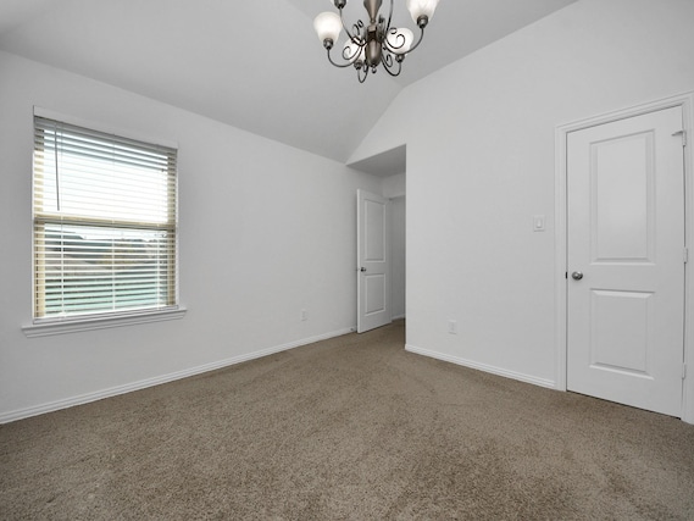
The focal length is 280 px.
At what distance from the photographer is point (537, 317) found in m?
2.33

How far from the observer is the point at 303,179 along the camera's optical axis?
11.2ft

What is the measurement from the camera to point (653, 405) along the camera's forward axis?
192cm

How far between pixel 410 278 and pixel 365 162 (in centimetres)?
173

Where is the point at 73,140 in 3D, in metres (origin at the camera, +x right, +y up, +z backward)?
(-1.95, 0.85, -1.97)

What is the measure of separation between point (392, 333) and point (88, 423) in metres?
3.10

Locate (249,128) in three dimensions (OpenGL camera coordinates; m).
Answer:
(-1.01, 1.35, -2.88)

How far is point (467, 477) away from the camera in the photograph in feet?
4.39

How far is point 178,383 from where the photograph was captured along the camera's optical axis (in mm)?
2324

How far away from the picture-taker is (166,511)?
113 cm

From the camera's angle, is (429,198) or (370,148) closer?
(429,198)

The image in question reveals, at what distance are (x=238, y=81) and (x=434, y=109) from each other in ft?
6.23

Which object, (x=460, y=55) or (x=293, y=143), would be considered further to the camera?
(x=293, y=143)

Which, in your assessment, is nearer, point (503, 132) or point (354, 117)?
point (503, 132)

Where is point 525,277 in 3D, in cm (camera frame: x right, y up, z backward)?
(146, -14, -240)

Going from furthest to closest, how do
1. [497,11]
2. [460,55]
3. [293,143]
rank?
[293,143], [460,55], [497,11]

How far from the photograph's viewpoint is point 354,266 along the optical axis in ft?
13.4

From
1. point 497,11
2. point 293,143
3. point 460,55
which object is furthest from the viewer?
point 293,143

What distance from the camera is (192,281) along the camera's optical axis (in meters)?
2.53

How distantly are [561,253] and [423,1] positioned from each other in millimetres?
1930

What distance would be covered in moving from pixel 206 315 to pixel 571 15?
150 inches

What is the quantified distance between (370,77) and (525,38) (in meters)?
1.33

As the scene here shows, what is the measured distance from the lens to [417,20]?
1382mm
